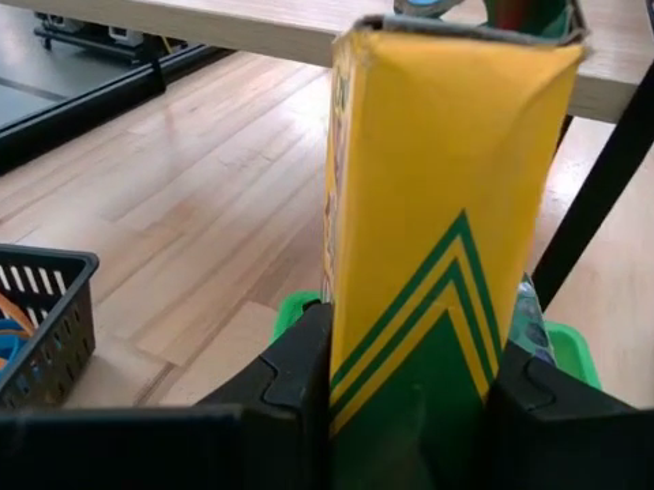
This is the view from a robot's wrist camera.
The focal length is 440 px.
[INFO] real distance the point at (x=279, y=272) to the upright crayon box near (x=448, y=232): 19 centimeters
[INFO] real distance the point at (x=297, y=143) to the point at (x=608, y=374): 26 centimeters
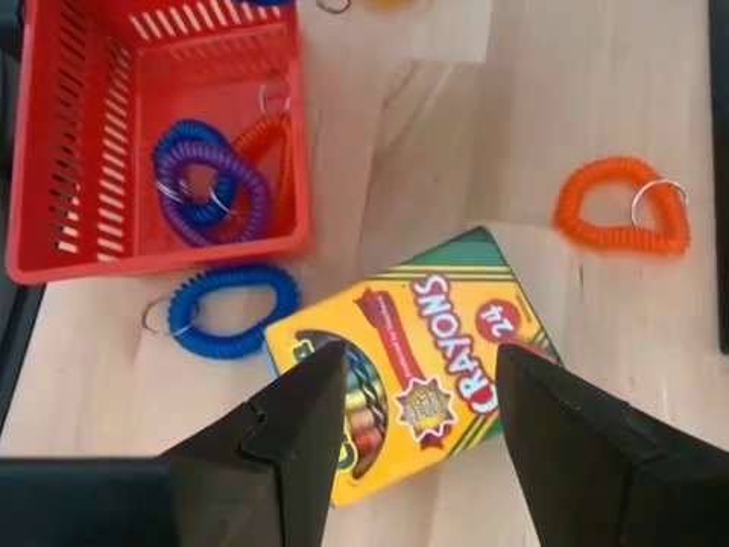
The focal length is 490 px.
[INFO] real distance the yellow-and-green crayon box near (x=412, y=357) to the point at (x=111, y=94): 19 centimeters
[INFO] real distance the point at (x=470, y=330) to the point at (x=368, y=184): 9 centimeters
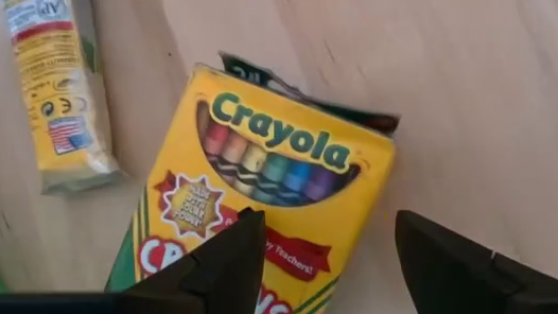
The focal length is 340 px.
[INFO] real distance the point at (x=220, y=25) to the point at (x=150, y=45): 3 centimeters
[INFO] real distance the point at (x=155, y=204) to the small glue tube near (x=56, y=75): 7 centimeters
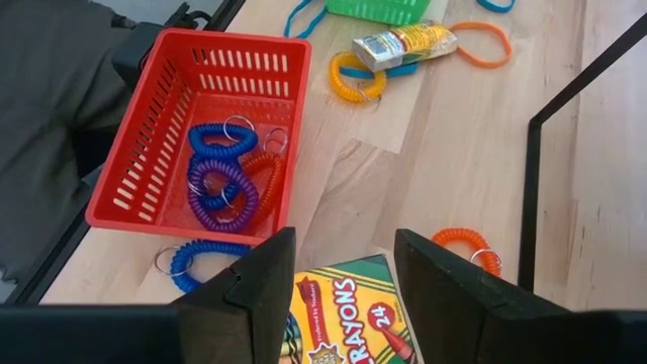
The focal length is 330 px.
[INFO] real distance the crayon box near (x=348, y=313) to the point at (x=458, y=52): 26 centimeters
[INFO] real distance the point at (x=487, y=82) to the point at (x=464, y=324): 29 centimeters
